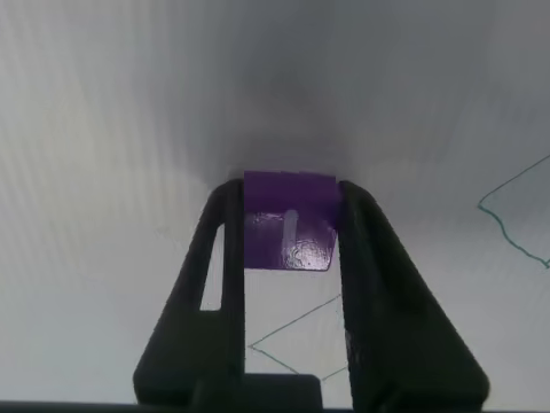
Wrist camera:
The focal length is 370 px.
(1) For this image, is point (x=49, y=106) less than 20 centimeters away from the camera? (yes/no)
Solution: yes
(2) Is point (x=377, y=95) more distant from the camera than 6 centimeters? (yes/no)
Solution: yes
(3) Please estimate how far point (x=520, y=248) lies from point (x=220, y=321). Answer in cm.
Solution: 12.8 centimeters
